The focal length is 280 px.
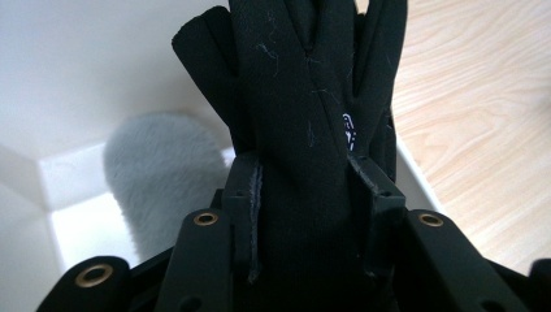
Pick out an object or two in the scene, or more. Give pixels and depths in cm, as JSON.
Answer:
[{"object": "glove", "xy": [306, 130], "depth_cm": 8.7}]

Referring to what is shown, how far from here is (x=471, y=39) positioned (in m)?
0.375

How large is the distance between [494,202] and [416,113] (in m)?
0.123

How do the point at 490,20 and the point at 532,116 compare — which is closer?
the point at 532,116

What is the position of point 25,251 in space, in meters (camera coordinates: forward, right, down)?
(0.208, -0.186, 0.071)

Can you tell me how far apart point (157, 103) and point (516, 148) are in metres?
0.393

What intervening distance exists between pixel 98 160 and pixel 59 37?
0.117m

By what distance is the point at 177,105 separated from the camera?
27.1 centimetres

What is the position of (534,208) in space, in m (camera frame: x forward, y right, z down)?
(0.300, 0.278, 0.056)

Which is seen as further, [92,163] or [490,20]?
[490,20]

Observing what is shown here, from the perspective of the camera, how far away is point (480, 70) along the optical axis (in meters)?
0.358

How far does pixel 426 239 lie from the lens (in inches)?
2.50

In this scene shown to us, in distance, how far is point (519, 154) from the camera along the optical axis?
1.056 ft

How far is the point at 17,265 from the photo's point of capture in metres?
0.200

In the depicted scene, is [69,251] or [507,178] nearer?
[69,251]

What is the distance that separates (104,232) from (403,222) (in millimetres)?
243

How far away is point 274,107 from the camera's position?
8.8 centimetres

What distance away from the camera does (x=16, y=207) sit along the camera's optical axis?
0.715 ft
